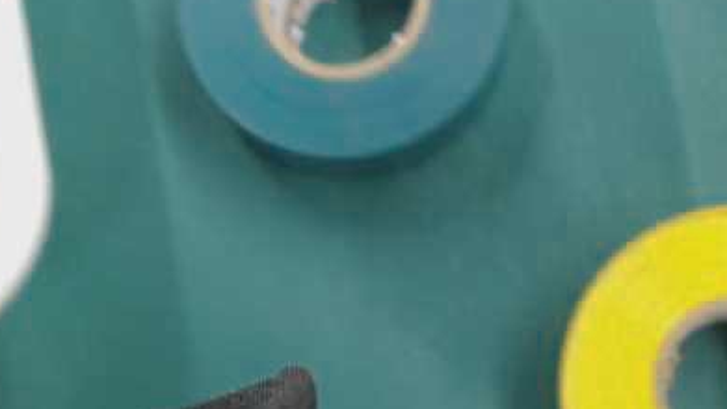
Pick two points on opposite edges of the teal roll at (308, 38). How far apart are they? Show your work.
True size ≈ 6.9 cm
Endpoints: (181, 38), (504, 38)
Size in pixels = 504 - 181 = 323 px
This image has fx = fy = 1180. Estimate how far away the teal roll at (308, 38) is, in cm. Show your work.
Distance = focal length × true size / size in pixels = 1180 × 6.9 / 323 = 25.2 cm
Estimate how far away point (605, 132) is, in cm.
26.4
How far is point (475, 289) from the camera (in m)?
0.261
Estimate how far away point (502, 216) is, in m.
0.263
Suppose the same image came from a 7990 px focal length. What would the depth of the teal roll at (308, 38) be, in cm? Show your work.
Distance = focal length × true size / size in pixels = 7990 × 6.9 / 323 = 170.7 cm
